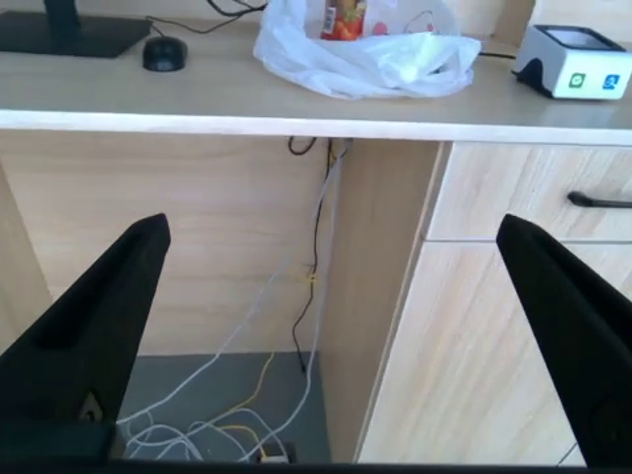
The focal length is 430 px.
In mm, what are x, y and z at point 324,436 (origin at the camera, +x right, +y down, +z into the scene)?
(26, 528, 1134)

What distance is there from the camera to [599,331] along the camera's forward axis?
0.088m

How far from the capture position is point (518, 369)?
711 mm

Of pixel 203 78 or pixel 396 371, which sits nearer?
pixel 203 78

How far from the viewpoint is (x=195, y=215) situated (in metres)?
1.004

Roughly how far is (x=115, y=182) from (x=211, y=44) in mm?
432

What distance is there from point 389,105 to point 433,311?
0.295 meters

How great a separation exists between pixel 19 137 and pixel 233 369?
0.790 meters

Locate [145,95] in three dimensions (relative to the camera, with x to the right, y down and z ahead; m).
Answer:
(-0.175, -0.145, 0.444)

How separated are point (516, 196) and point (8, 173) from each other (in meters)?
0.965

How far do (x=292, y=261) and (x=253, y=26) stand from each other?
21.98 inches

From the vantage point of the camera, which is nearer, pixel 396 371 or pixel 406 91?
pixel 406 91

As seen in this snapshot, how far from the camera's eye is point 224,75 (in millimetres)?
524

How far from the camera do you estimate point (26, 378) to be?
0.071 meters

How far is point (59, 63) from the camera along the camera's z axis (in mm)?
522

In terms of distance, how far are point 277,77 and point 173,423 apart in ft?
3.199

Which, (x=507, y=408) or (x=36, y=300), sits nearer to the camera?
(x=507, y=408)

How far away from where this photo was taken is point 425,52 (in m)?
0.407

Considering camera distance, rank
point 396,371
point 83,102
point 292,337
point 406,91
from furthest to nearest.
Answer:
point 292,337
point 396,371
point 406,91
point 83,102

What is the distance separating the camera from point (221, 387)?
120.7cm

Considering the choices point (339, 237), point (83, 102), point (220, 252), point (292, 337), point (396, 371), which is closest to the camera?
point (83, 102)

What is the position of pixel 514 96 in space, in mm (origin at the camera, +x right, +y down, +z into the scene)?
(243, -171, 534)

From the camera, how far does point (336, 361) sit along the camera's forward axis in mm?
1016
